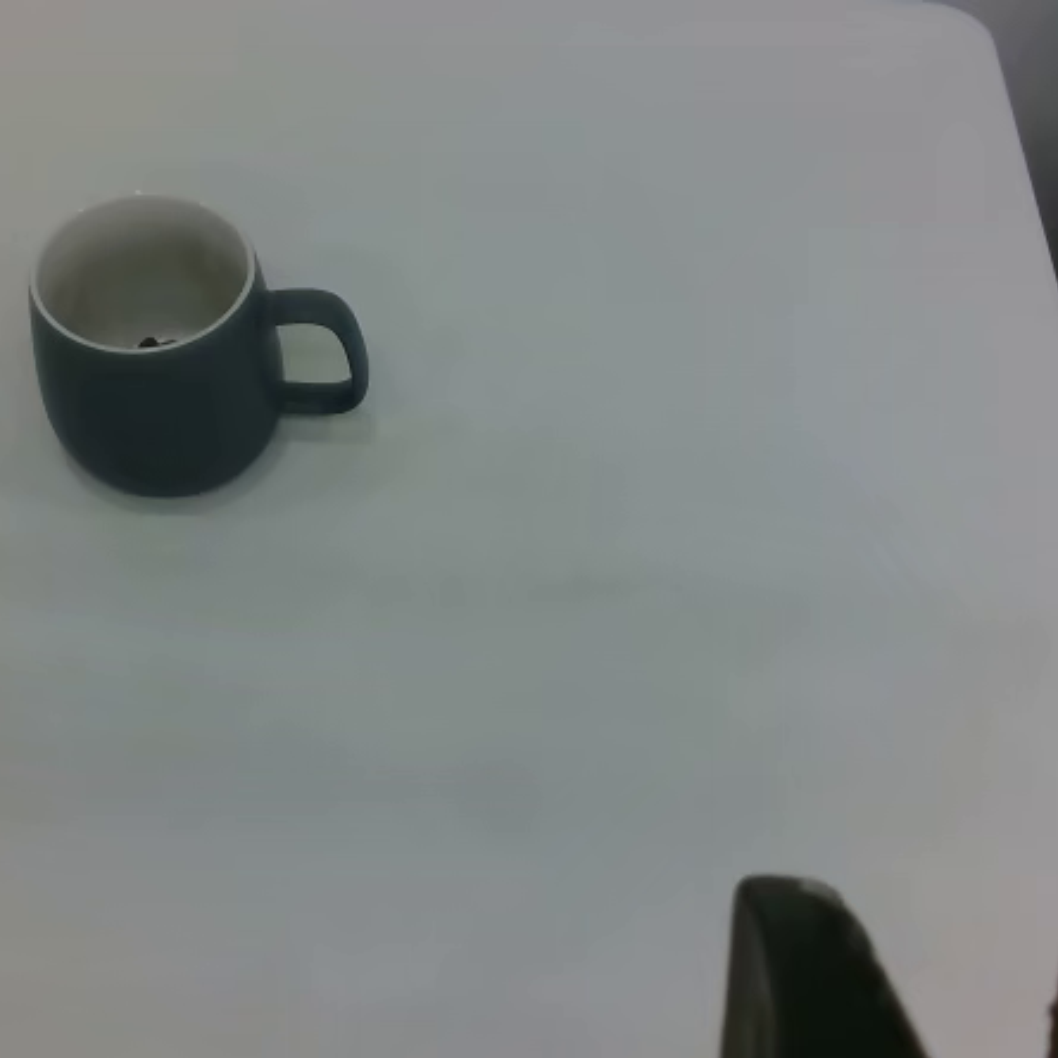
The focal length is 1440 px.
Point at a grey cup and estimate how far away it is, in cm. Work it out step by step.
Position in the image: (158, 357)
Opposite edges: (102, 205), (256, 459)
Apparent span = √((256 - 102)² + (459 - 205)²) = 297 px
True span ≈ 10.8 cm
Distance from the camera = focal length · true span / apparent span = 1440 · 10.8 / 297 = 52.4 cm
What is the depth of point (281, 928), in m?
0.47
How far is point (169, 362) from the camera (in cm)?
49.2
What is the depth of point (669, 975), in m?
0.46
